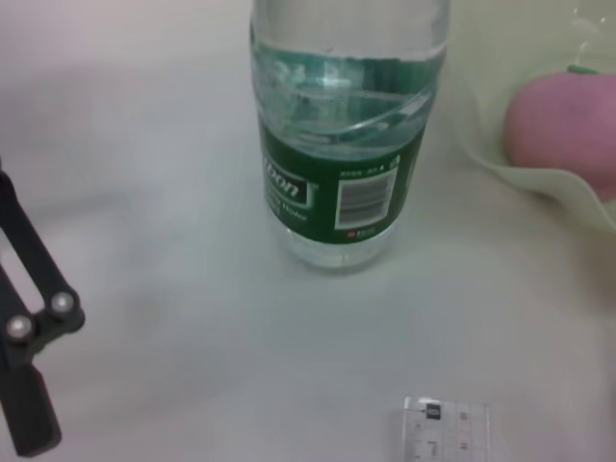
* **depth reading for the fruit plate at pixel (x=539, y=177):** 0.220 m
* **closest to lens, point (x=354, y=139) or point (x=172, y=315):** point (x=354, y=139)
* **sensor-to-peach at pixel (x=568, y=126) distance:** 0.241 m
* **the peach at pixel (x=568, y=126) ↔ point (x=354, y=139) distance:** 0.115 m
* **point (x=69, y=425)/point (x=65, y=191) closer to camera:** point (x=69, y=425)
